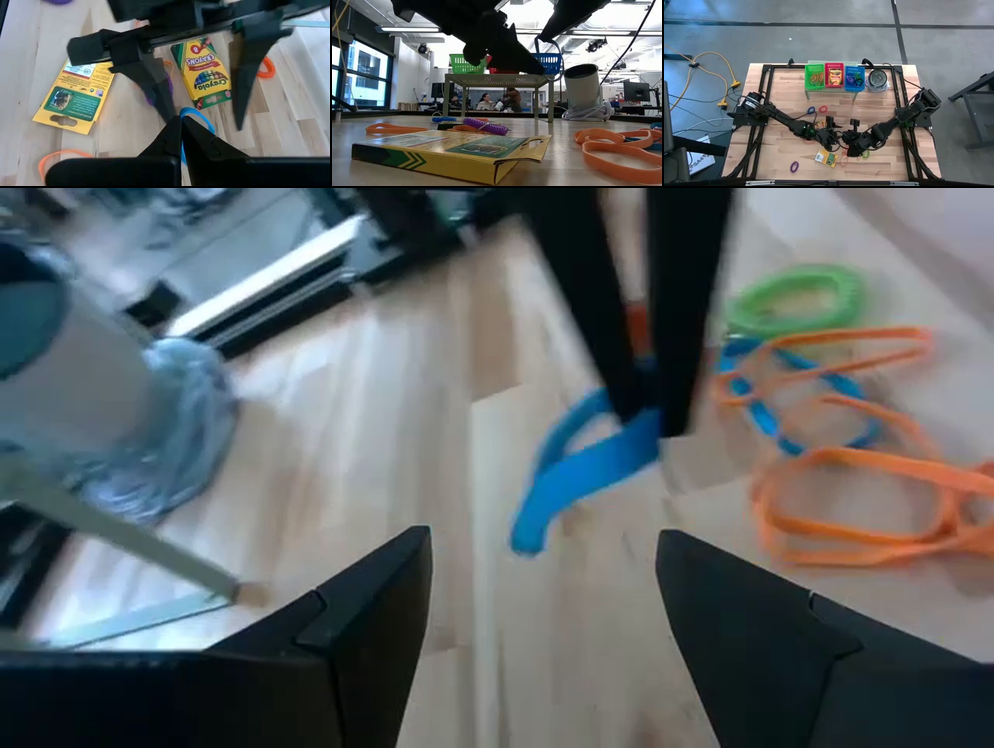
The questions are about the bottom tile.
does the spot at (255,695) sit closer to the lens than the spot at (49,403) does yes
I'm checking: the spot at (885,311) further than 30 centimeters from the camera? no
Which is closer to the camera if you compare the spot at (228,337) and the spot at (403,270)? spot at (403,270)
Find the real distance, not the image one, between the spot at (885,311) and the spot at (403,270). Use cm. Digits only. 35.1
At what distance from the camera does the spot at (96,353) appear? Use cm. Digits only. 33.0
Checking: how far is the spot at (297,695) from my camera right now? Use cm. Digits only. 5.1
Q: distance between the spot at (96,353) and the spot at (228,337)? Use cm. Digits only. 18.9
